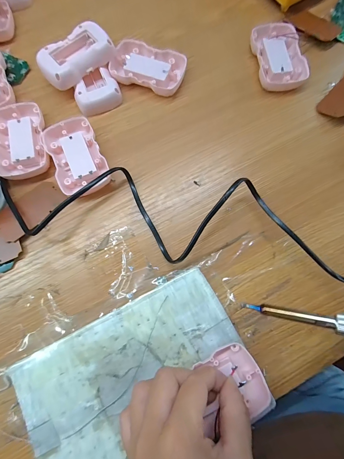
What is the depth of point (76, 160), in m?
0.259
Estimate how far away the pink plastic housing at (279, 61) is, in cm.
29.5
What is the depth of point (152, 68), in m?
0.287
